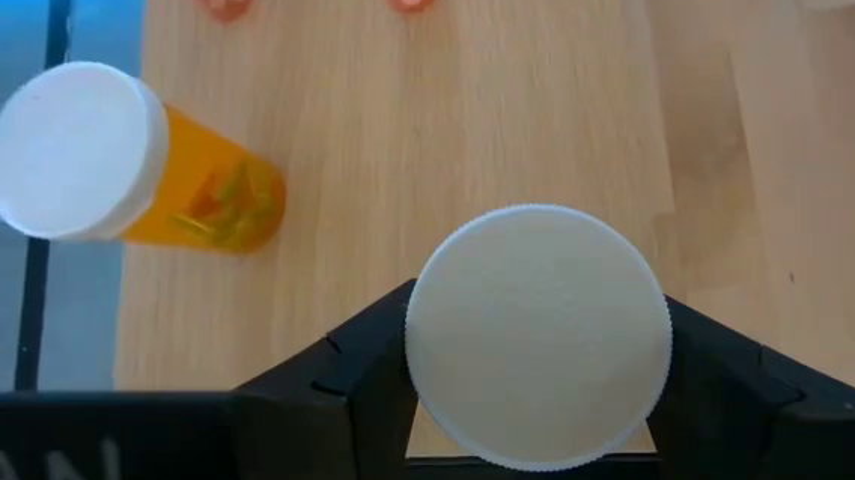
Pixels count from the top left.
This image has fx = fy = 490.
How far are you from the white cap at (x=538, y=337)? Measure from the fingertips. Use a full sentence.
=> Right now, the white cap at (x=538, y=337) is 1 in from the gripper tips.
